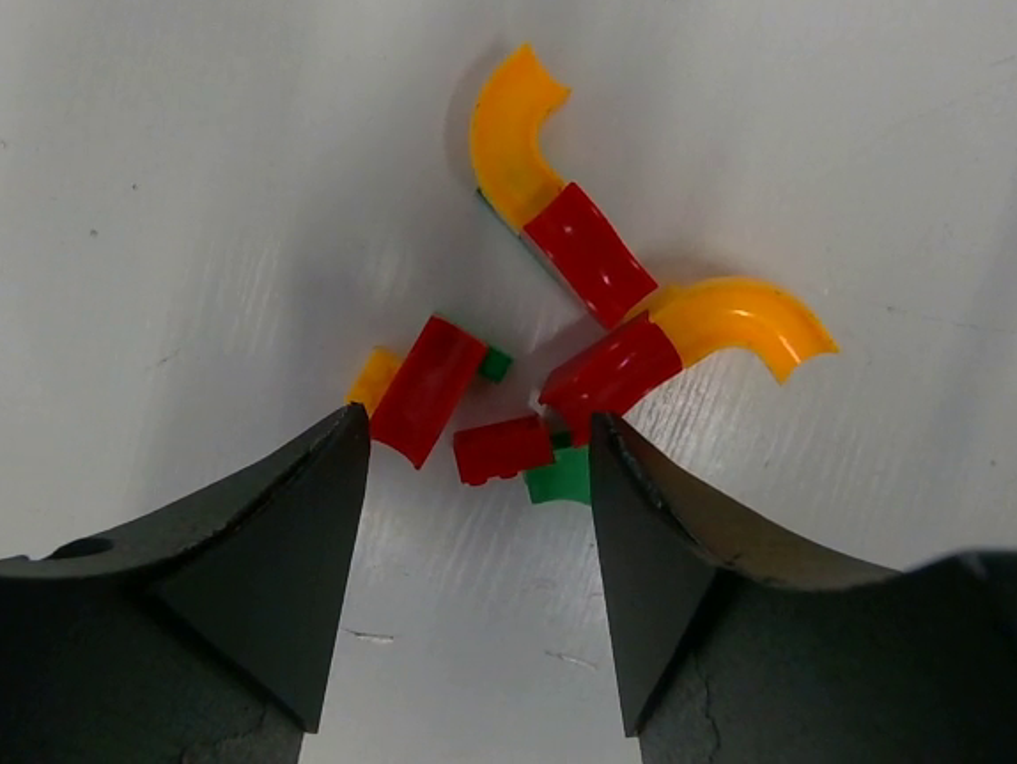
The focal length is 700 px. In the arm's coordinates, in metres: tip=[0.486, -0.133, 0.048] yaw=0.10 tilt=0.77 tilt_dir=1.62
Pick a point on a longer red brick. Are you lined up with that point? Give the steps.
Longer red brick: pixel (426, 390)
Where the gripper would land if lowered straight down: (477, 394)
Offset right in the image ≈ -0.012 m
Offset up in the image ≈ 0.004 m
Image right, in the arm's axes = (cos(yaw), sin(yaw)) = (cos(0.10), sin(0.10)) = (0.995, 0.100)
Image up, in the arm's axes = (-sin(yaw), cos(yaw)) = (-0.100, 0.995)
Move = offset right × image right + offset up × image up = -0.012 × (0.995, 0.100) + 0.004 × (-0.100, 0.995) = (-0.012, 0.003) m
Target = tip + move = (0.486, -0.133) + (-0.012, 0.003) = (0.474, -0.130) m
Length of the move = √((-0.012)² + 0.003²) = 0.012 m
Lined up (within 0.02 m)? 0.012 < 0.02, so yes
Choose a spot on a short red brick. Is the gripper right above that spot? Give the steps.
Short red brick: pixel (504, 447)
Where the gripper would land if lowered straight down: (477, 394)
Offset right in the image ≈ 0.007 m
Offset up in the image ≈ -0.012 m
Image right, in the arm's axes = (cos(yaw), sin(yaw)) = (cos(0.10), sin(0.10)) = (0.995, 0.100)
Image up, in the arm's axes = (-sin(yaw), cos(yaw)) = (-0.100, 0.995)
Move = offset right × image right + offset up × image up = 0.007 × (0.995, 0.100) + (-0.012) × (-0.100, 0.995) = (0.008, -0.011) m
Target = tip + move = (0.486, -0.133) + (0.008, -0.011) = (0.494, -0.144) m
Length of the move = √(0.008² + (-0.011)²) = 0.014 m
Lined up (within 0.02 m)? 0.014 < 0.02, so yes
